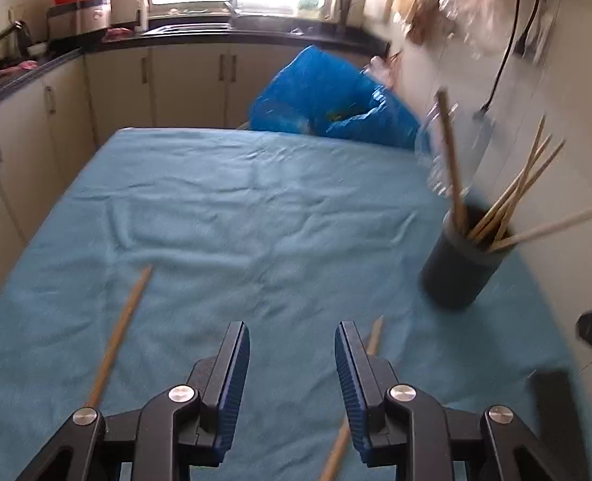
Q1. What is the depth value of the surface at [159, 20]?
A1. ~1.496 m

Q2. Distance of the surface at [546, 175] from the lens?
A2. ~0.492 m

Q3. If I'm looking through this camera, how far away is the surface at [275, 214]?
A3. ~0.425 m

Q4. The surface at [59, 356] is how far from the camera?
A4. ~0.232 m

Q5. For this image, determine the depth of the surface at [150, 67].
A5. ~1.262 m

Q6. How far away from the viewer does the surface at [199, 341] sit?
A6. ~0.278 m

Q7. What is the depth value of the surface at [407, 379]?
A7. ~0.274 m

